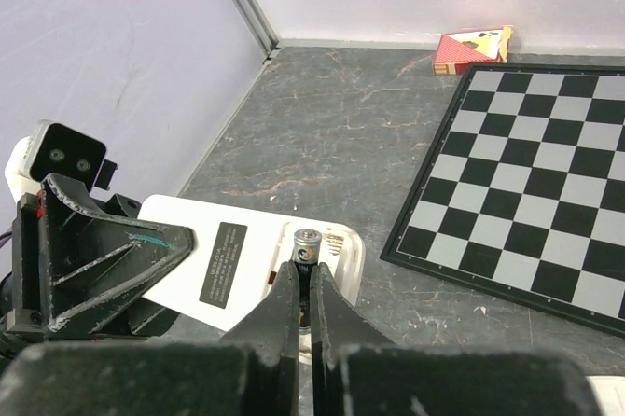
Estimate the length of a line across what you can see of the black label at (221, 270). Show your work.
Actual span ≈ 3.6 cm
Opposite edges: (212, 304), (234, 224)
Apparent span = √((234 − 212)² + (304 − 224)²) = 83 px
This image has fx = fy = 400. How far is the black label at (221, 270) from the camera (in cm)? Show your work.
Distance from the camera = focal length × actual span / apparent span = 400 × 3.6 / 83 = 17.3 cm
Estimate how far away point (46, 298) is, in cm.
19.9
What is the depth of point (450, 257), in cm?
43.8
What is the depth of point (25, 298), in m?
0.202
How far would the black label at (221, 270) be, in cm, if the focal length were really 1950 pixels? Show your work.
Distance from the camera = focal length × actual span / apparent span = 1950 × 3.6 / 83 = 84.6 cm
